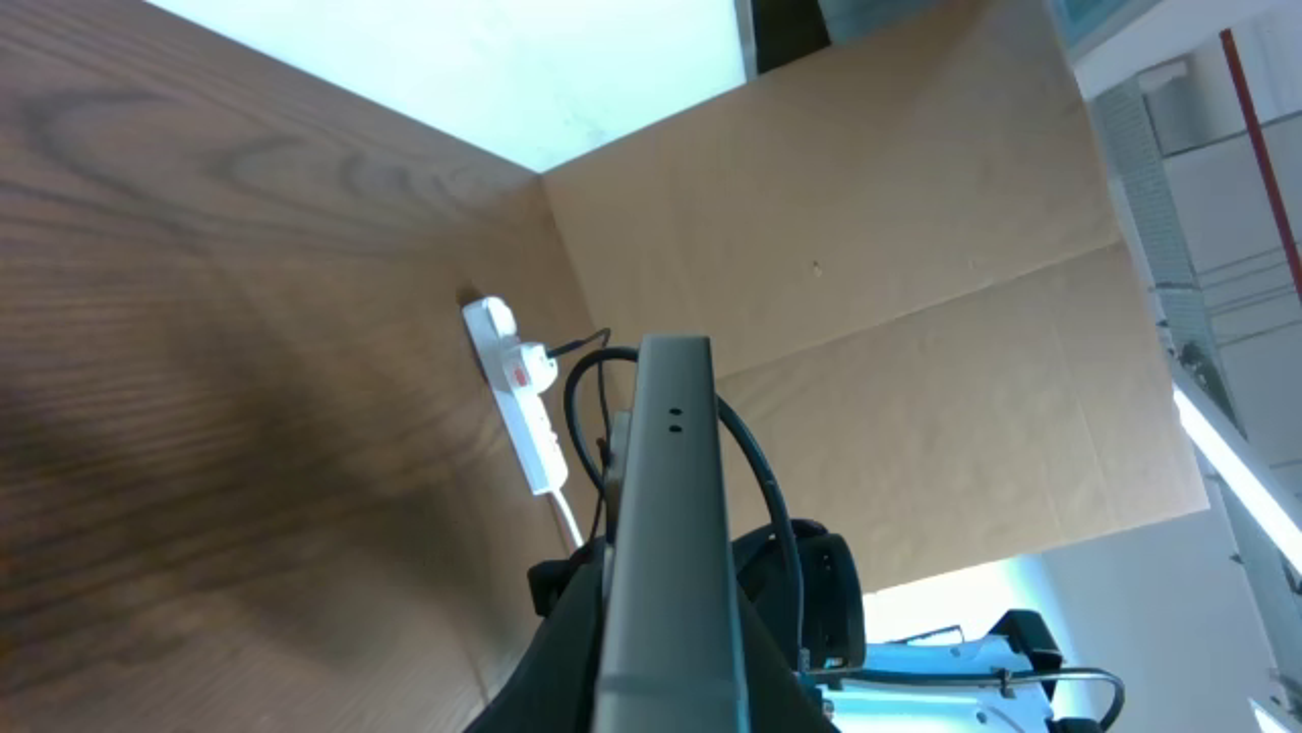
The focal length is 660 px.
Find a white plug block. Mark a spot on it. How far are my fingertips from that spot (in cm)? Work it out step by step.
Where the fingertips would meet: pixel (649, 601), depth ≈ 9.5 cm
White plug block: pixel (517, 365), depth ≈ 64.8 cm
Forward = object depth - fingertip depth = 64.8 - 9.5 = 55.3 cm
Right of the fingertips ≈ -13.5 cm
Down from the fingertips ≈ -3.6 cm
Straight-line distance = √(forward² + right² + down²) = √(55.3² + (-13.5)² + (-3.6)²) = 57.0 cm
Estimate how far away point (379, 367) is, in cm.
50.3
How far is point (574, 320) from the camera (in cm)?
101.3
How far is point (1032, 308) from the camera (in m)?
0.94
